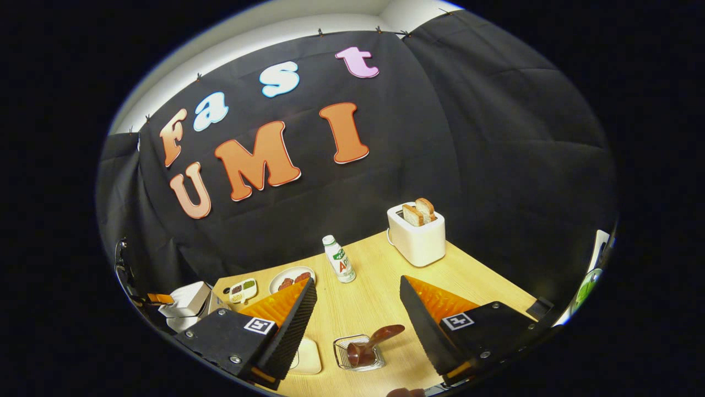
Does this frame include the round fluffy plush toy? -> No
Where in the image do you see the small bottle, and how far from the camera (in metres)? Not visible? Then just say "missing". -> (339, 259), 0.473 m
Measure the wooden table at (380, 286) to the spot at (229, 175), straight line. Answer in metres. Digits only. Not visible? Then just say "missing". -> 0.785
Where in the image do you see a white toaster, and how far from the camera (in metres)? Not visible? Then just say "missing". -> (417, 237), 0.423 m
